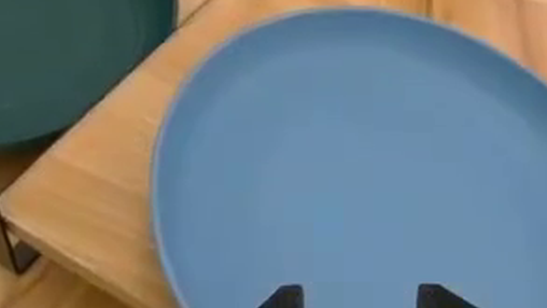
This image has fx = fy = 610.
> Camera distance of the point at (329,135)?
Estimated at 255 millimetres.
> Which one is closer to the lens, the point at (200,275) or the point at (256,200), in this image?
The point at (200,275) is in front.
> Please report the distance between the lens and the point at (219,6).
The point at (219,6) sits about 306 millimetres away.
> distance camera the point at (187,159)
Maybe 219 millimetres.
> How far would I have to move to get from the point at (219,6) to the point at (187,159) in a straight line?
115 millimetres
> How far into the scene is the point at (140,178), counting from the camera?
Looks like 237 millimetres.
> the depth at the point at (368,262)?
Maybe 225 millimetres.
